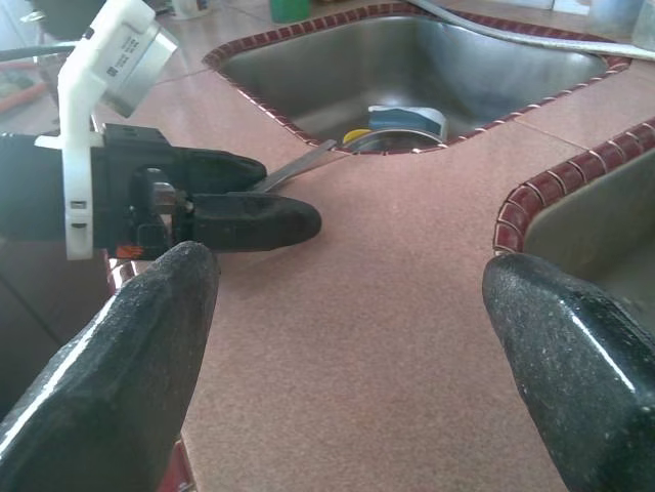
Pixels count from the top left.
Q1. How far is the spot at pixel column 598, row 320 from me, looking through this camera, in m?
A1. 0.06 metres.

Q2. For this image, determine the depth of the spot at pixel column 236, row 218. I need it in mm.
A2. 201 millimetres.

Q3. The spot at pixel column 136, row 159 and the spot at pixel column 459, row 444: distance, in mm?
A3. 182 millimetres.

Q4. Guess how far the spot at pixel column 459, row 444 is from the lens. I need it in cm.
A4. 14 centimetres.

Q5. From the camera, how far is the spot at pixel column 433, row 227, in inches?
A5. 9 inches.

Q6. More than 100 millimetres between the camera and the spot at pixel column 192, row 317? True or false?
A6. False.

